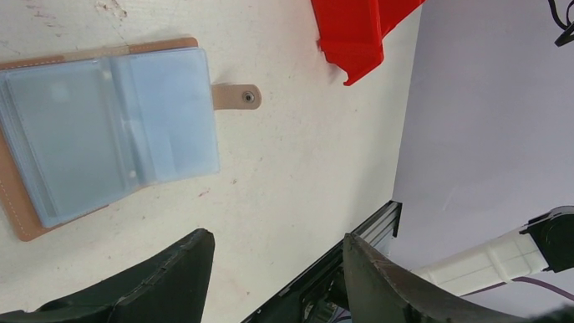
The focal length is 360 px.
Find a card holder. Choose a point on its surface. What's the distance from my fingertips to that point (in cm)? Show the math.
Where the fingertips would meet: at (276, 239), depth ≈ 14.9 cm
Card holder: at (107, 117), depth ≈ 24.2 cm
Forward = object depth - fingertip depth = 24.2 - 14.9 = 9.3 cm
Right of the fingertips ≈ -11.7 cm
Down from the fingertips ≈ -7.1 cm
Total distance = sqrt(forward^2 + right^2 + down^2) = sqrt(9.3^2 + (-11.7)^2 + (-7.1)^2) = 16.5 cm
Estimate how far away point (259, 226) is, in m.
0.433
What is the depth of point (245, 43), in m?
0.332
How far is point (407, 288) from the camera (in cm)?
8.7
